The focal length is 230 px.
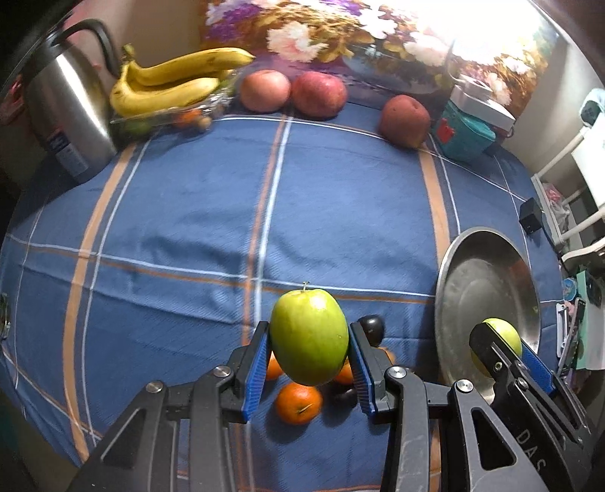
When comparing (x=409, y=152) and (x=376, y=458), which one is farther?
(x=409, y=152)

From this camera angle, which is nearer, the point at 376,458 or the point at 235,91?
the point at 376,458

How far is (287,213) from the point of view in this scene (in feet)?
0.757

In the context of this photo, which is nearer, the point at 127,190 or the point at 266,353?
the point at 266,353

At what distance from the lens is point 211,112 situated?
241 mm

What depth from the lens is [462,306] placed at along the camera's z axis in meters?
0.226

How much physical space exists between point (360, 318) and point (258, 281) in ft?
0.317

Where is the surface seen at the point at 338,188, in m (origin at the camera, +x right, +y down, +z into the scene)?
(0.036, -0.087, 0.247)

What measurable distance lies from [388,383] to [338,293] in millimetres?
139

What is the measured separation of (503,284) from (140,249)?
46.4 cm

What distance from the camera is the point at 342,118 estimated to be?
0.959 ft

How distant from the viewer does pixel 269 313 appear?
0.199m

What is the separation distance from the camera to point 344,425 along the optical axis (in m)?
0.175

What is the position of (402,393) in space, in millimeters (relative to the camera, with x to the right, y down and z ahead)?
(32, 43, 65)

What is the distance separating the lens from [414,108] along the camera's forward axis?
23.4 centimetres

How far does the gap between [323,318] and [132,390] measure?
211mm

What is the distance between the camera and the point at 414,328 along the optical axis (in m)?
0.207

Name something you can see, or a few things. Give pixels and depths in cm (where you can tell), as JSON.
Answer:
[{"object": "dark round fruit", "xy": [372, 326], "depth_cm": 18.6}, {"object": "green apple", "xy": [308, 336], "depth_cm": 9.8}, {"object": "teal box", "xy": [467, 130], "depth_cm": 24.0}, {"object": "blue checked cloth", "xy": [182, 234], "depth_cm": 21.0}, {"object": "steel kettle", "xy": [63, 117]}]
